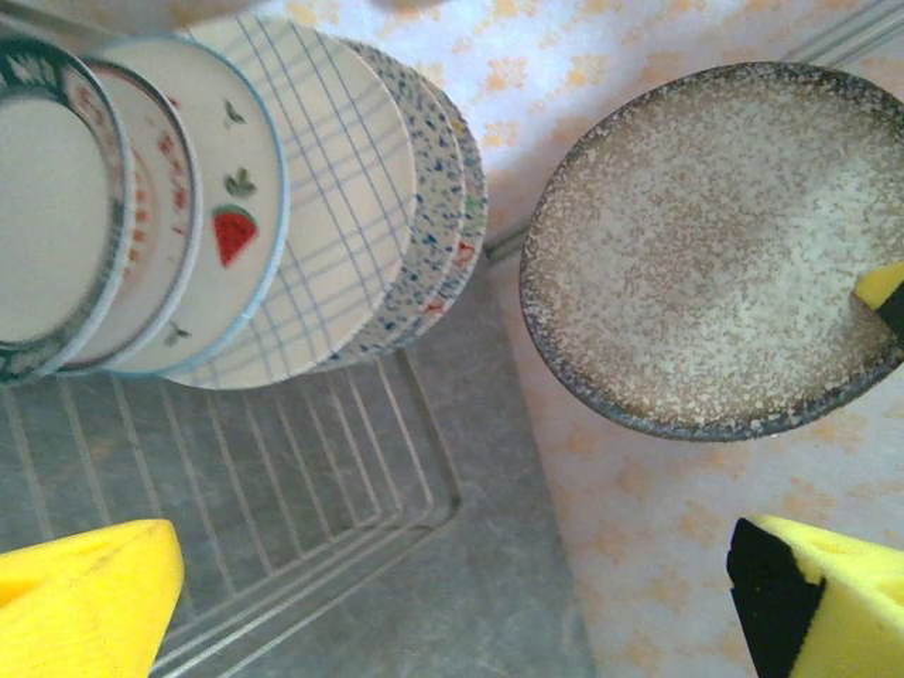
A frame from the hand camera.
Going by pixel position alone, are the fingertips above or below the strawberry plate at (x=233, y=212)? Below
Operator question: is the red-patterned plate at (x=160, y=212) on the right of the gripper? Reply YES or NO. NO
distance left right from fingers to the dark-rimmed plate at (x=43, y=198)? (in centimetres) Left: 21.7 centimetres
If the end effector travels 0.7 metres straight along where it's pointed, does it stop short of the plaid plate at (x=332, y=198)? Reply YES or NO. NO
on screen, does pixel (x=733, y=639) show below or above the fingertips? Below
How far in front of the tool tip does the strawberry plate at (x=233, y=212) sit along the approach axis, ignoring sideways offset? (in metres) 0.256 metres
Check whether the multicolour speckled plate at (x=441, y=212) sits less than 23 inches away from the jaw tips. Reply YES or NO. YES
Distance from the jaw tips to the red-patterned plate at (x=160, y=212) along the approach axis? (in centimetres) 23.2 centimetres
